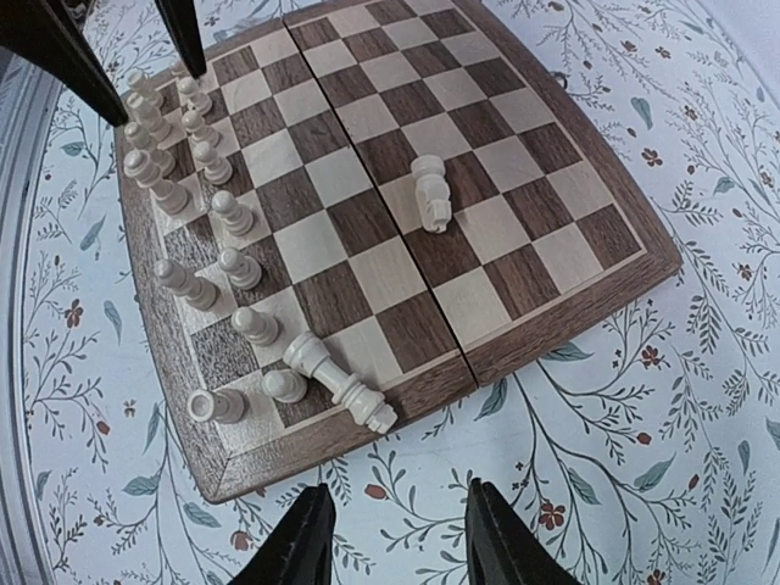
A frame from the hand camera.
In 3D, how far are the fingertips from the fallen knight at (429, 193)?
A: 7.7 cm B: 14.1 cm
B
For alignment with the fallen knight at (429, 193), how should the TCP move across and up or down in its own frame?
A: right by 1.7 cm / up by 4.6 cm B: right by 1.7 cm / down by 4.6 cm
A
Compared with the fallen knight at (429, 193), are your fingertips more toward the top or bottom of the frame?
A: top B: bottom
B
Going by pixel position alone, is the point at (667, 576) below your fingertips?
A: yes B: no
A
